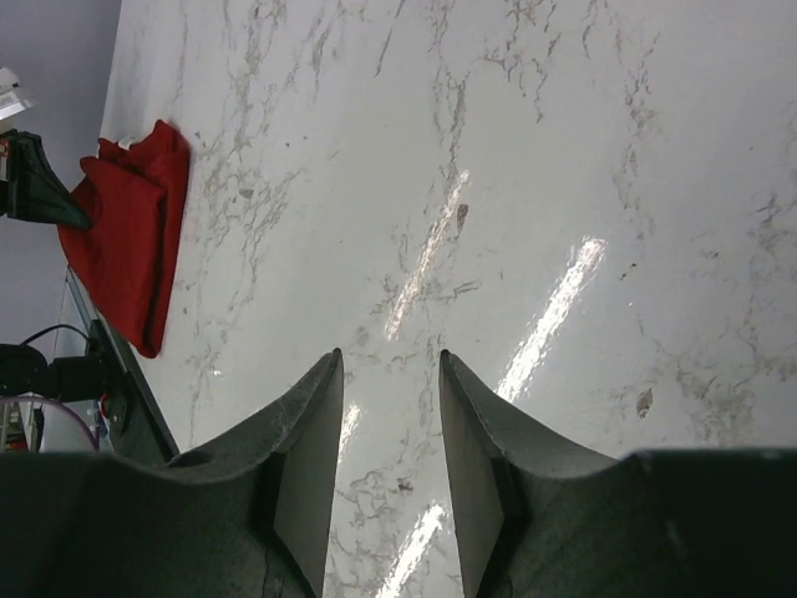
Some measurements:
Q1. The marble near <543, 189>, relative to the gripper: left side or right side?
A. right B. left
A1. A. right

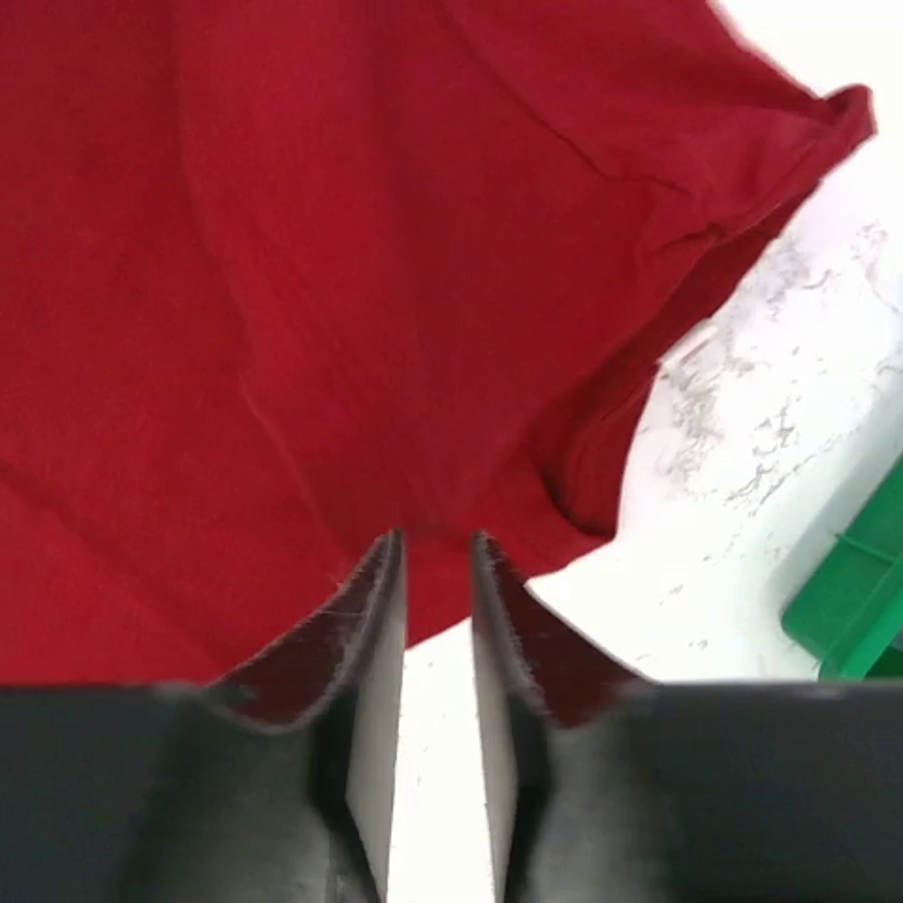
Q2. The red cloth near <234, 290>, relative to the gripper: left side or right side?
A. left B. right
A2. A. left

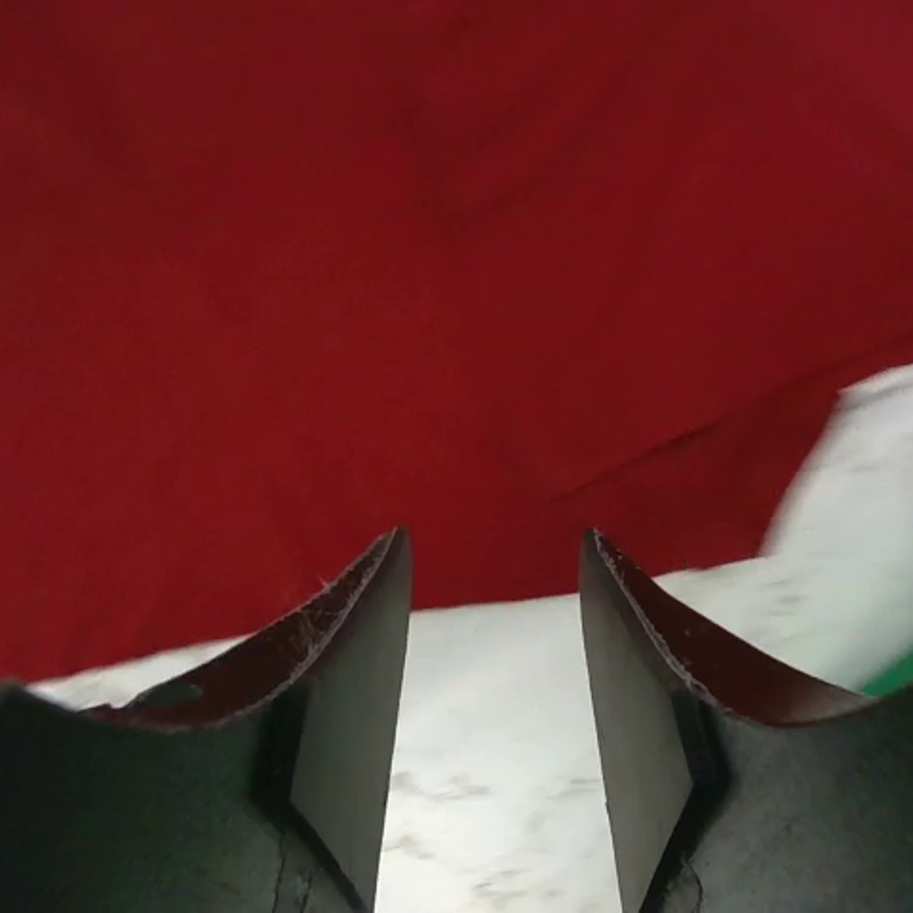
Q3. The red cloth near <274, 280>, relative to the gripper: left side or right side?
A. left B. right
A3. A. left

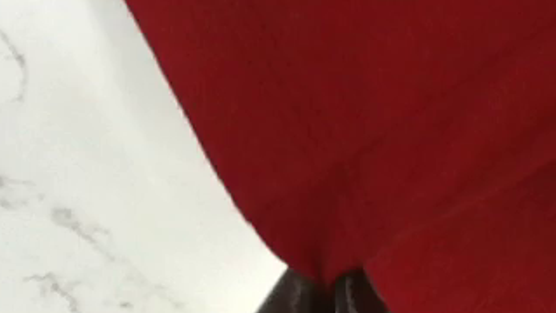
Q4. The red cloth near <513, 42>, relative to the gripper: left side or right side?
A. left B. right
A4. B. right

